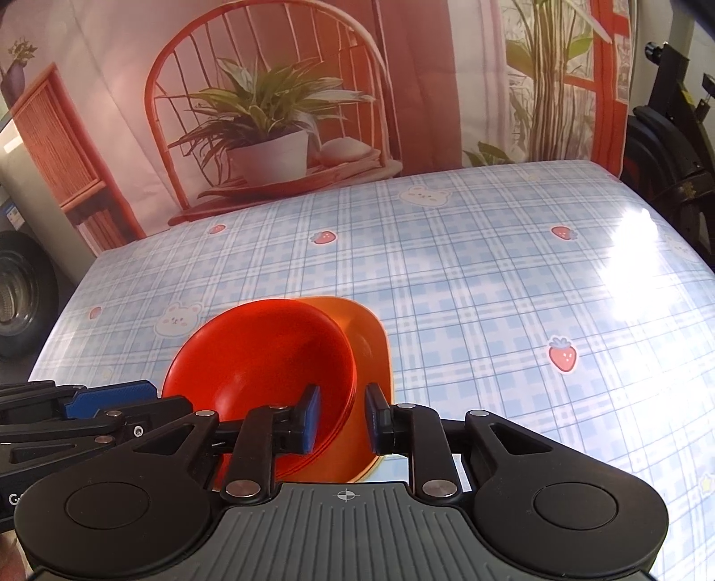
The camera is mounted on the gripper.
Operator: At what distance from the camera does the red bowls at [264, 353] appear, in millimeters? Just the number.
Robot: 195
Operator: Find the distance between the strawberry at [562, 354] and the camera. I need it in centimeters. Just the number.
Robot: 21.6
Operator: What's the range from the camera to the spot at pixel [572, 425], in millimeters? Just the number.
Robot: 181
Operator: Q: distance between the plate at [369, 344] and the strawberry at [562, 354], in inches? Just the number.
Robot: 6.0
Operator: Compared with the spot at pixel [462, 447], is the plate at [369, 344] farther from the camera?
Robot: Yes.
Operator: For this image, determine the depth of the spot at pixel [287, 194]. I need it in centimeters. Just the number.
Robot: 57.2
